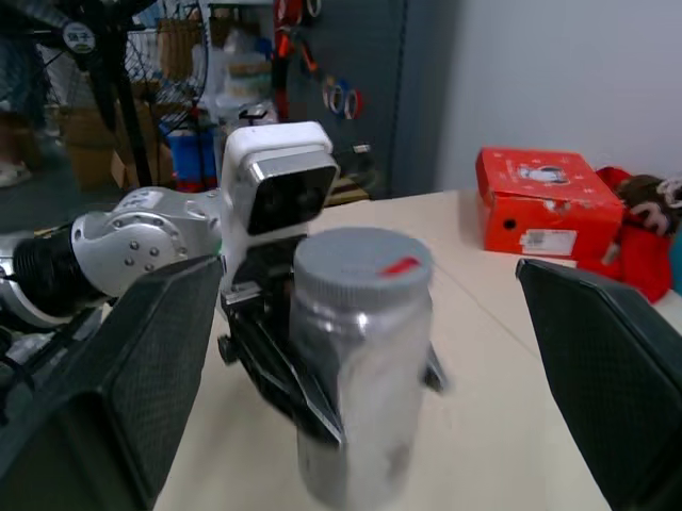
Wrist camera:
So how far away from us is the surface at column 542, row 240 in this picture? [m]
0.567 m
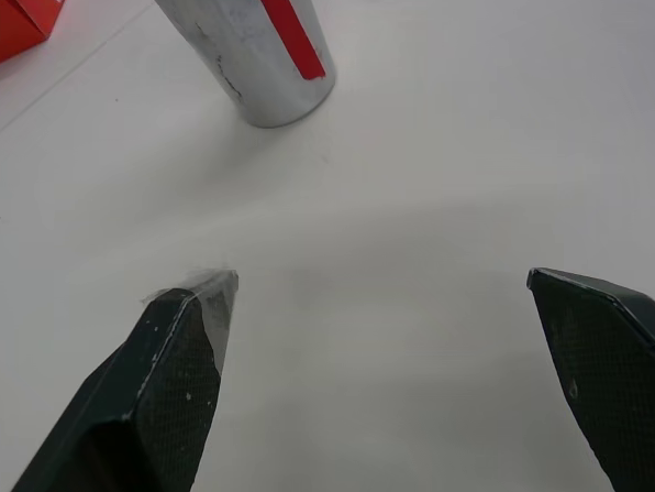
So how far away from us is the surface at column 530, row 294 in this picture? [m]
0.106 m
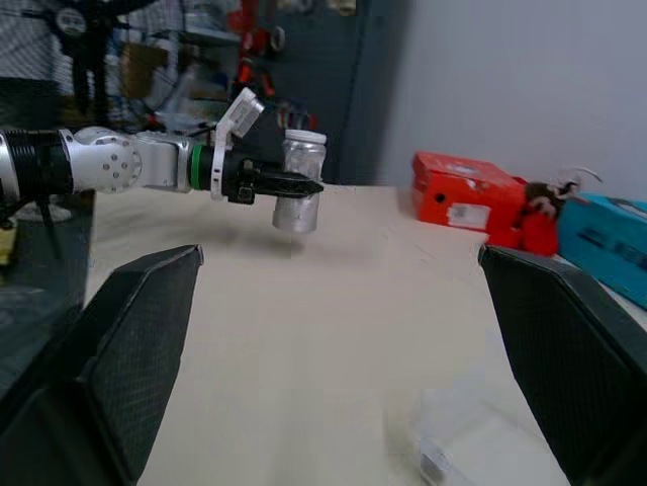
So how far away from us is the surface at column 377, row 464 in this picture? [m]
0.223 m
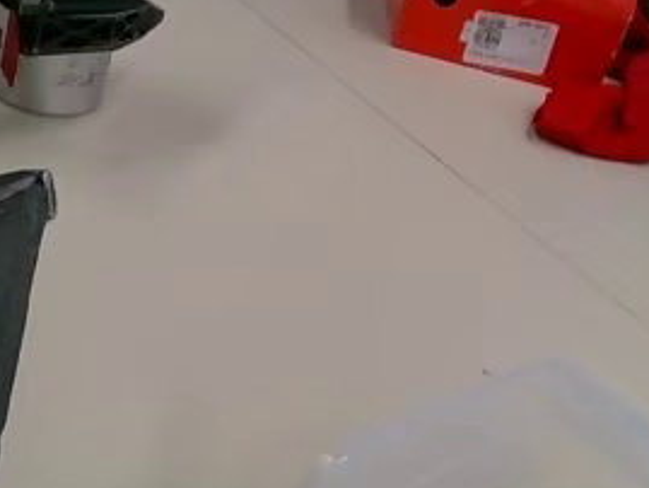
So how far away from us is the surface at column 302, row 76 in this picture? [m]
0.568 m
